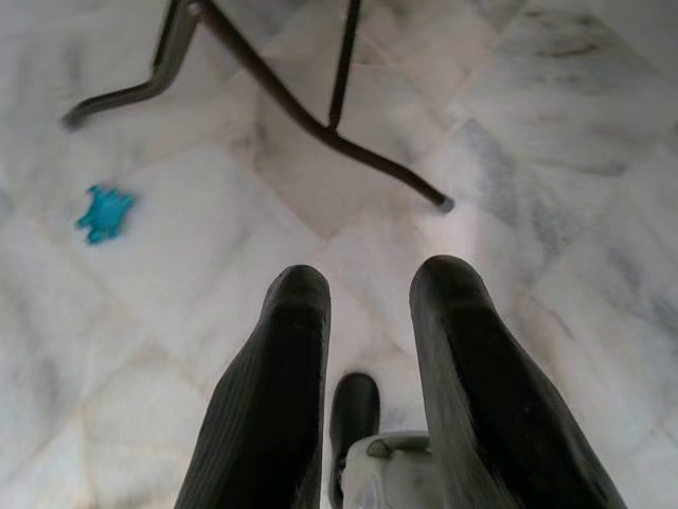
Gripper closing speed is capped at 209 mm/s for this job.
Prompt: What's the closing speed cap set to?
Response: The closing speed cap is 209 mm/s.

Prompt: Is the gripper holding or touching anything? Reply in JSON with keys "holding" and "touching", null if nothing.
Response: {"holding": null, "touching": null}

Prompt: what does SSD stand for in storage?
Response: Solid-state drive

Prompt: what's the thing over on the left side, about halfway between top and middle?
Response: It's a small teal object shaped like a turtle.

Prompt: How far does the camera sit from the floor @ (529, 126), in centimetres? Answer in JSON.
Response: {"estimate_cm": 79.7}

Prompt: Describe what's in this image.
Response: A wrist or hand-held camera looks past two dark gripper fingers at a pale marble floor with a small teal turtle-shaped item and dark metal tube legs.

